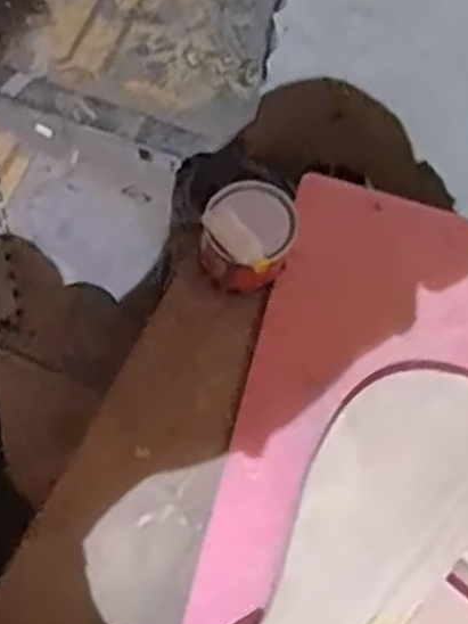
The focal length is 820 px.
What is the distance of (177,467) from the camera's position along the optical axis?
0.643m

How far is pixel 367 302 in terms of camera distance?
2.343ft

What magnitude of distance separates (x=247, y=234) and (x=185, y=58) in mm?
758

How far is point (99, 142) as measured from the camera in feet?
3.958

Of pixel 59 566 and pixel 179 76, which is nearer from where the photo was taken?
pixel 59 566

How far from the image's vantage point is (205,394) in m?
0.663

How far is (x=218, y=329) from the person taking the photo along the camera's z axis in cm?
67.9

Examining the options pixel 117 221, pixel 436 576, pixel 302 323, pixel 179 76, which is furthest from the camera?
pixel 179 76

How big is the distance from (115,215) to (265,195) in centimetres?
55.4

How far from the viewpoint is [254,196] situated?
2.144 feet

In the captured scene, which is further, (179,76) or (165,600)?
(179,76)

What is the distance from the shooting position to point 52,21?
1.302m

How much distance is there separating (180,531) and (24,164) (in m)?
0.730

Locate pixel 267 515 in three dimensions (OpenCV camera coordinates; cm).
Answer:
(2.4, 15.6, 63.0)

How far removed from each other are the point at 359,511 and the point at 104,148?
76.8 centimetres

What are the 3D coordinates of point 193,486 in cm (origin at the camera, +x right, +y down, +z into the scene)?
(-3.3, 13.7, 63.8)

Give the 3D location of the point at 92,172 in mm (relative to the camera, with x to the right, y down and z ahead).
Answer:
(-209, -203, 1198)

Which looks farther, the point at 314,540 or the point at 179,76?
the point at 179,76

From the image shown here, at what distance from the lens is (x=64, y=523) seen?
618 millimetres

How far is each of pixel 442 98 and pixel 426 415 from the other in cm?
45.4

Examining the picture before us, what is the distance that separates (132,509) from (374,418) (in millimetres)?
196

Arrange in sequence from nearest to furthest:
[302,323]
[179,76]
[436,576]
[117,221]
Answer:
[436,576]
[302,323]
[117,221]
[179,76]

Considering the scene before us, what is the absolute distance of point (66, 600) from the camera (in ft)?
1.956
